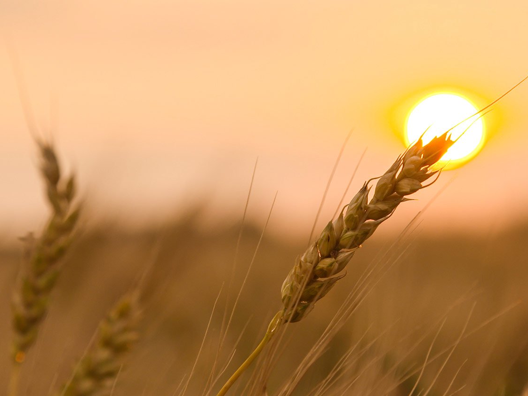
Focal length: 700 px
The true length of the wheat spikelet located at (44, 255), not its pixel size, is 9 cm.
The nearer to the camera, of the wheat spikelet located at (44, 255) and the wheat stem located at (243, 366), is the wheat stem.
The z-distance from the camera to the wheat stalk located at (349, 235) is 24 cm.
